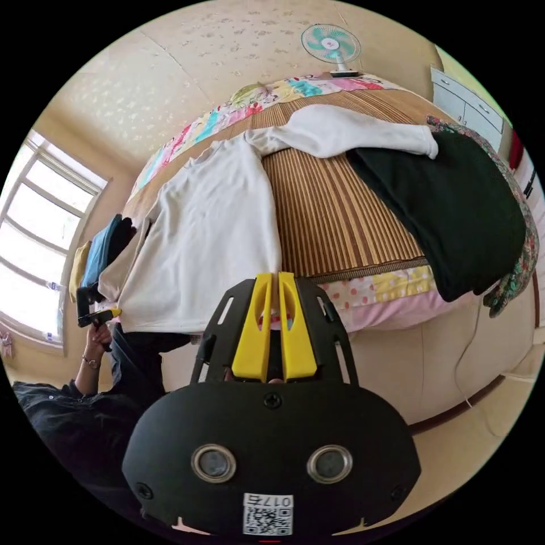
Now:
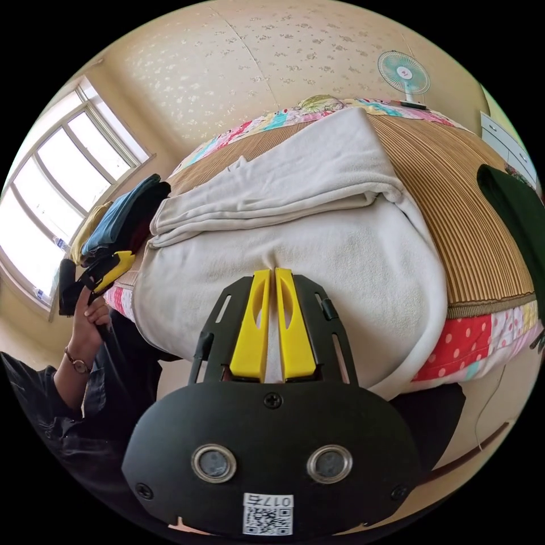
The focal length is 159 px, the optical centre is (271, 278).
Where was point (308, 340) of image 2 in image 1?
moved
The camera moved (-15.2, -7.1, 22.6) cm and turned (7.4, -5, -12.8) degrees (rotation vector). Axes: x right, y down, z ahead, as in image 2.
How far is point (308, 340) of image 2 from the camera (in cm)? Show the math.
Match in image 1: it moved, so can't triangulate
Depth ≈ 7.2 cm
